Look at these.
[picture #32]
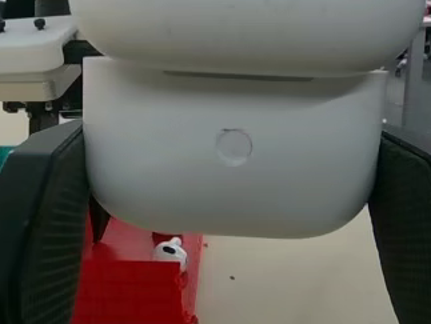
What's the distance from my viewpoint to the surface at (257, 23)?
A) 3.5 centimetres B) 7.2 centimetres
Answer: B
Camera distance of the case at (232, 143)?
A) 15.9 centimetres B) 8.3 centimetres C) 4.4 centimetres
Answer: B
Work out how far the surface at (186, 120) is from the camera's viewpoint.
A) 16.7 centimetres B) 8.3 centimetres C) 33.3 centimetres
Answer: B
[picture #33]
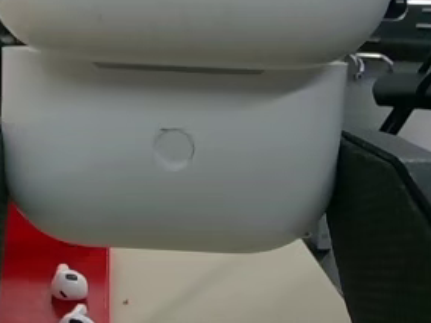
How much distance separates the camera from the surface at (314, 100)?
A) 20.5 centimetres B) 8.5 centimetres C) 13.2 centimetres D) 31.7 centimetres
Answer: B
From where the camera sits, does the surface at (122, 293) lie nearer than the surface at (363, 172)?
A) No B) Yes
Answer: A
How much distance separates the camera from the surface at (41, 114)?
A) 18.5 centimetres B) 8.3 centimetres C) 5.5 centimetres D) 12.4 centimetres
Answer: B
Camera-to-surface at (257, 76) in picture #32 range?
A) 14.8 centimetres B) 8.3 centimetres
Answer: B
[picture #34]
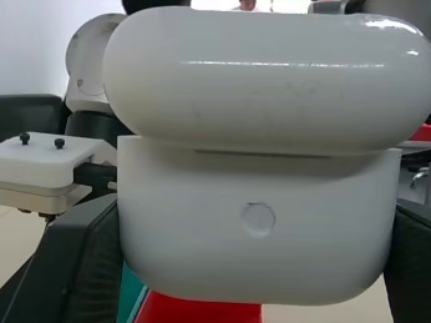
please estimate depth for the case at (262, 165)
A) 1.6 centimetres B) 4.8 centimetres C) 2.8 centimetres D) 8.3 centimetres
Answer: D
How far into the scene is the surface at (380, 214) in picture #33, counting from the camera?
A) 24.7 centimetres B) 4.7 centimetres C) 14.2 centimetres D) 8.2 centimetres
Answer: D
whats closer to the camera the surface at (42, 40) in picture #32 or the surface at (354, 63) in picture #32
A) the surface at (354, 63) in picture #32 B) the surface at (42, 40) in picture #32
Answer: A
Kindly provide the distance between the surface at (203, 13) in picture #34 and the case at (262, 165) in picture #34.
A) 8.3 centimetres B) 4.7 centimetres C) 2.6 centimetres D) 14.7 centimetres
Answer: C
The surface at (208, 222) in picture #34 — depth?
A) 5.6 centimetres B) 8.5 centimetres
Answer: B
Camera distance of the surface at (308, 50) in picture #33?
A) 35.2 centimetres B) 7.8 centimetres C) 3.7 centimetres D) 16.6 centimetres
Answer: B
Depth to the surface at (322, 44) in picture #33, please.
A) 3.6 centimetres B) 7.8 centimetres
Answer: B
